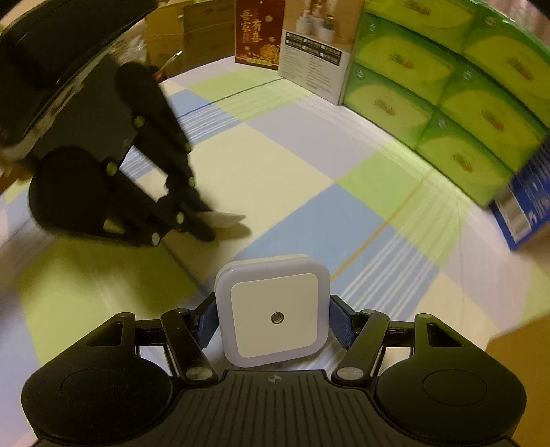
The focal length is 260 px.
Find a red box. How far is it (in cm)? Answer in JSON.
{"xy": [260, 31], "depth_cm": 33.4}
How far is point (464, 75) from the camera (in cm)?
18.4
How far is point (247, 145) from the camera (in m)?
0.282
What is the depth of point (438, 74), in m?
0.209
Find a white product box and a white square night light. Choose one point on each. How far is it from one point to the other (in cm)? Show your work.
White product box: at (316, 51), depth ≈ 30.4 cm
White square night light: at (271, 309), depth ≈ 12.2 cm
Difference across the image ≈ 31.6 cm
Depth difference = 30.4 - 12.2 = 18.2 cm
Straight-line distance = √(difference across the image² + depth difference²) = √(31.6² + 18.2²) = 36.5 cm
